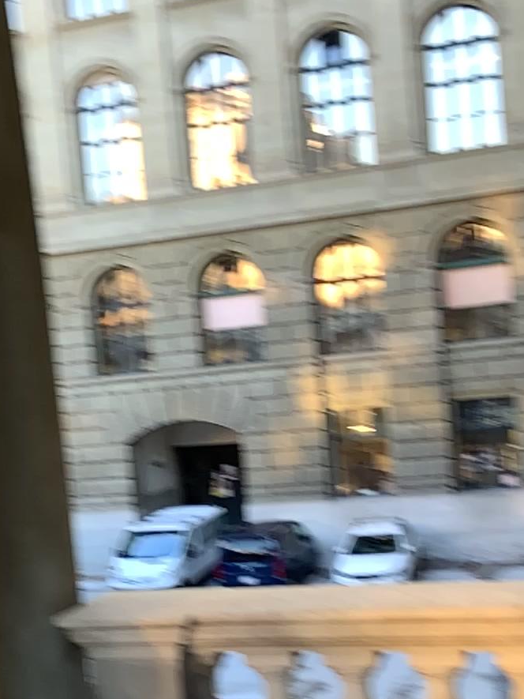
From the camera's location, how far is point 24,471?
354 centimetres

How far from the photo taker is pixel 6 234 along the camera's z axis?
3.55 meters

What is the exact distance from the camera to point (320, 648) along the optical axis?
334cm

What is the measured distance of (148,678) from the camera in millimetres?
3381

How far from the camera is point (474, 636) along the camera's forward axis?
3.21 metres
